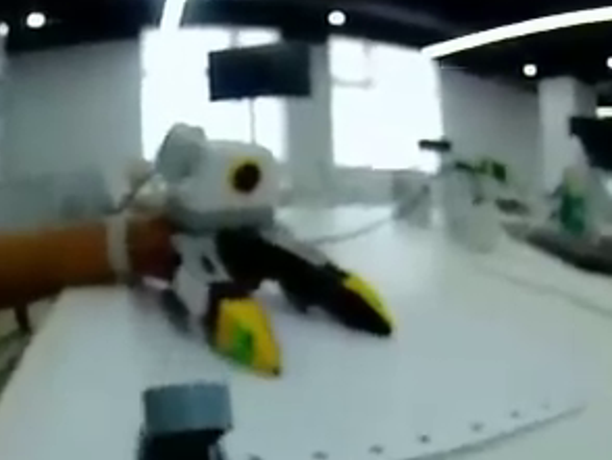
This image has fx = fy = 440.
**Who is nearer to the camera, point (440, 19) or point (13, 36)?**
Should be point (13, 36).

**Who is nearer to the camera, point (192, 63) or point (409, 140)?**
Should be point (192, 63).

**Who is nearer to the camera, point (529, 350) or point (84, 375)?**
Should be point (84, 375).

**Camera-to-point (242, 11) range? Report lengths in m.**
Maybe 4.42 metres.

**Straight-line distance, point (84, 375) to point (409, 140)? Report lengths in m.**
About 5.14 metres apart.

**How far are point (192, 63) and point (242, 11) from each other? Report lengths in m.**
It's about 0.83 metres.

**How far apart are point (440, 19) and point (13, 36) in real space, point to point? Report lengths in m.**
Just about 4.52 metres.

